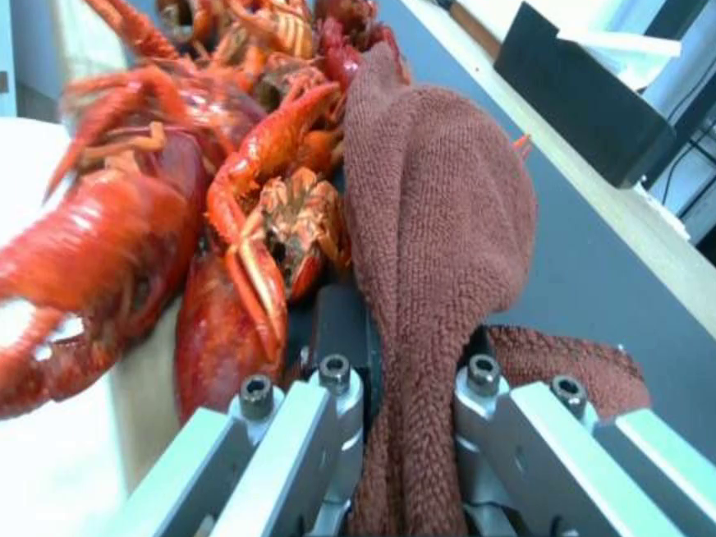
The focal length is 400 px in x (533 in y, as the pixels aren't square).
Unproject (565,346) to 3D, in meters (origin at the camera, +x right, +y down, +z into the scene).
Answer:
(0.061, 0.017, 0.119)

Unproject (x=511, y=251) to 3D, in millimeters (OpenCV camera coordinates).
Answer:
(47, -4, 124)

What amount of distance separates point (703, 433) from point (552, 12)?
0.585 metres

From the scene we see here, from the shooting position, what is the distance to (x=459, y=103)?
5.58 inches

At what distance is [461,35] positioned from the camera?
667mm

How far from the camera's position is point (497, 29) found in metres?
0.711

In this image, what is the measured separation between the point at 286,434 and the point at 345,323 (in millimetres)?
39

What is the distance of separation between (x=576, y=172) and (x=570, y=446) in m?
0.474

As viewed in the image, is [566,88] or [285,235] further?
[566,88]

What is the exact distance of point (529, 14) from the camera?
57.0 centimetres

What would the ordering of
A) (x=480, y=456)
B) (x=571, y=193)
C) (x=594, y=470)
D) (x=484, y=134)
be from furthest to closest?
(x=571, y=193), (x=484, y=134), (x=480, y=456), (x=594, y=470)

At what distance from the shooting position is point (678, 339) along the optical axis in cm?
30.1

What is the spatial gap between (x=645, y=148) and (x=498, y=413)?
21.92 inches

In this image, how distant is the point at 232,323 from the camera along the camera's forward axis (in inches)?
4.51

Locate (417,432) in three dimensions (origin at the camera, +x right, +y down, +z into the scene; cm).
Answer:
(1.3, 2.8, 9.1)

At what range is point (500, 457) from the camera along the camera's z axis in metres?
0.080

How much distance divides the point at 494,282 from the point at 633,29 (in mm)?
863

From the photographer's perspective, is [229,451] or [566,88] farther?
[566,88]

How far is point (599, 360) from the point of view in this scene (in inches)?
4.59

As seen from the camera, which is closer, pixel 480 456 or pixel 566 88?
pixel 480 456

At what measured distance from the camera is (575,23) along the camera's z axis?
66.8 centimetres

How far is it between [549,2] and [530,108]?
184 millimetres

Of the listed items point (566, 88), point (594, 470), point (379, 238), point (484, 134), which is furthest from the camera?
point (566, 88)
